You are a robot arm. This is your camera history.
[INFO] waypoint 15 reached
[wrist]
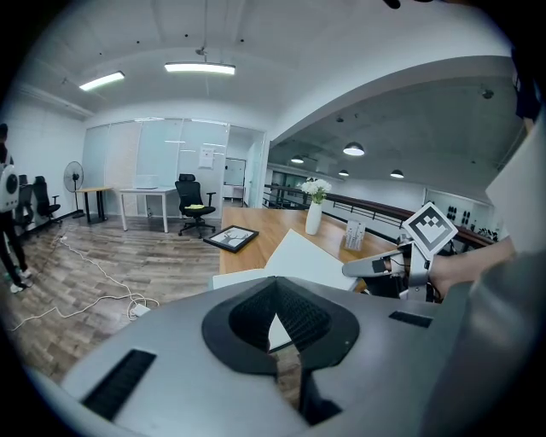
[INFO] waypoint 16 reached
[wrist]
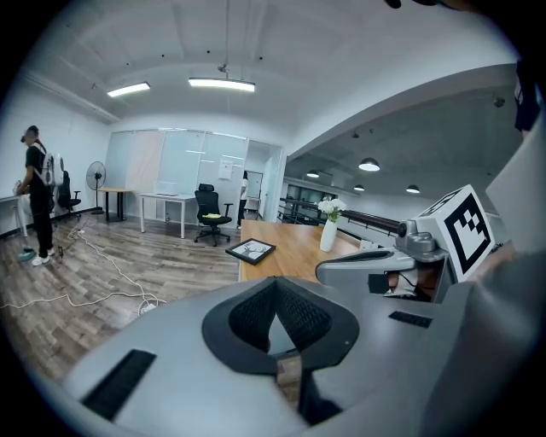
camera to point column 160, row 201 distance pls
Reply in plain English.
8.7 ft from the camera.
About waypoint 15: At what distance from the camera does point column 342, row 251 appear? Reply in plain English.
About 1.8 ft from the camera.
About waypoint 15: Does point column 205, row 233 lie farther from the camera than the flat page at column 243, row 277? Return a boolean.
true
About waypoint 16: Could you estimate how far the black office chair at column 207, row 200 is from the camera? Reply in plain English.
Around 8.1 ft.
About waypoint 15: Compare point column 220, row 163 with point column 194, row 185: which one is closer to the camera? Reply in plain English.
It looks like point column 194, row 185 is nearer.
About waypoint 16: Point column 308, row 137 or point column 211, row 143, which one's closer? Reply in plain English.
Point column 308, row 137 is nearer the lens.
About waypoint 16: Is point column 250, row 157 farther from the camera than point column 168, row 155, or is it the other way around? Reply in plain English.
Point column 250, row 157.
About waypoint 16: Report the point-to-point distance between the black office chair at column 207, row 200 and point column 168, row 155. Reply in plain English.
roughly 5.6 ft
